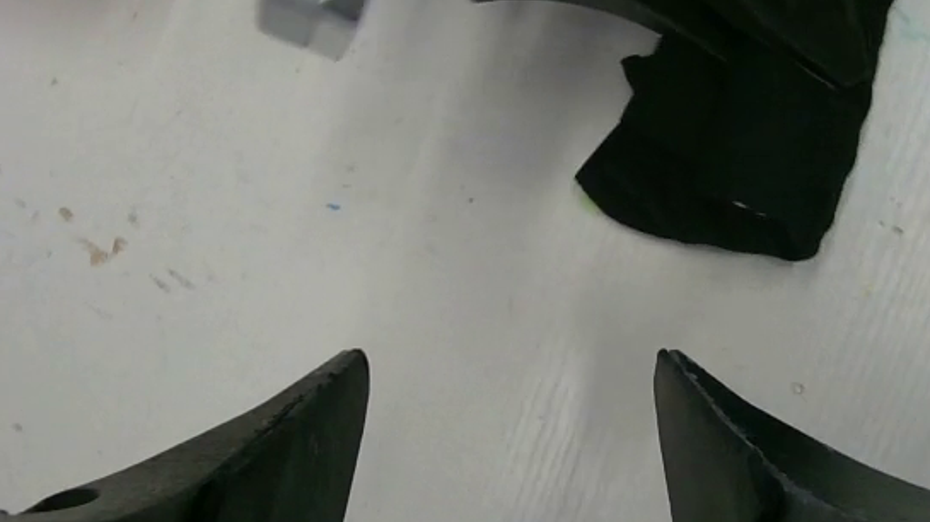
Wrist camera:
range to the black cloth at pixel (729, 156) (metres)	0.212
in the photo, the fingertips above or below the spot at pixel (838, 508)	above
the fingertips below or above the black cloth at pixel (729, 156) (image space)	below
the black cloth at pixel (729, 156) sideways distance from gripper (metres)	0.065 to the right
